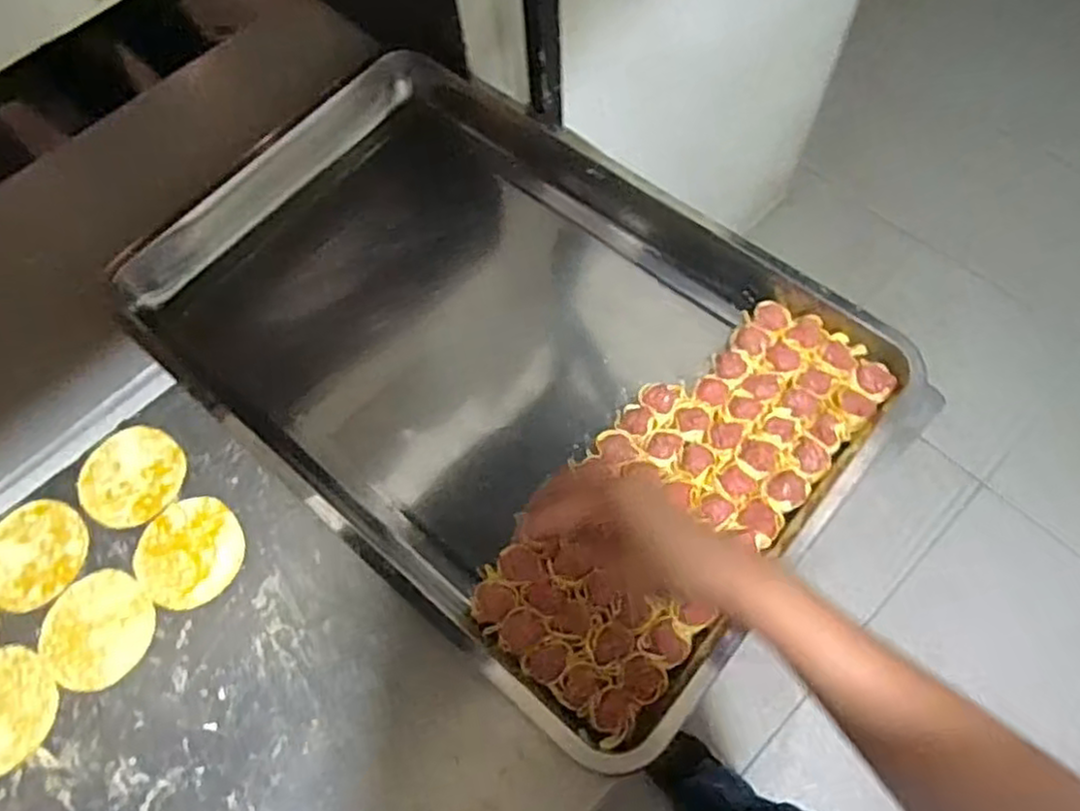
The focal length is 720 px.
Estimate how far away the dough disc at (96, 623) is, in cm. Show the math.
Opposite edges: (142, 588), (53, 677)
Real size ≈ 9.6 cm
Apparent size = √((142 - 53)² + (677 - 588)²) = 126 px
Depth = focal length × real size / apparent size = 720 × 9.6 / 126 = 54.9 cm
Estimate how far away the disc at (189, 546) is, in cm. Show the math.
Opposite edges: (189, 498), (189, 610)
Real size ≈ 8.9 cm
Apparent size = 610 - 498 = 112 px
Depth = focal length × real size / apparent size = 720 × 8.9 / 112 = 57.2 cm
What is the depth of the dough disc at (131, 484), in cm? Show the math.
Opposite edges: (78, 476), (186, 475)
Real size ≈ 8.9 cm
Apparent size = √((186 - 78)² + (476 - 475)²) = 108 px
Depth = focal length × real size / apparent size = 720 × 8.9 / 108 = 59.3 cm
